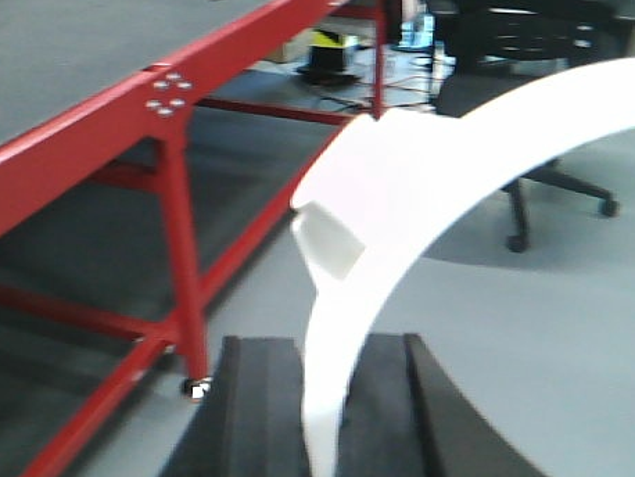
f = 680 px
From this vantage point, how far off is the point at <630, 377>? about 1556 mm
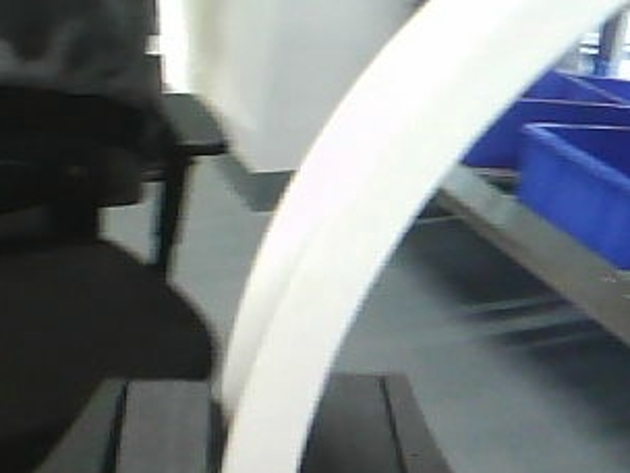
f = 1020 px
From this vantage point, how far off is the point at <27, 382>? about 1178 mm
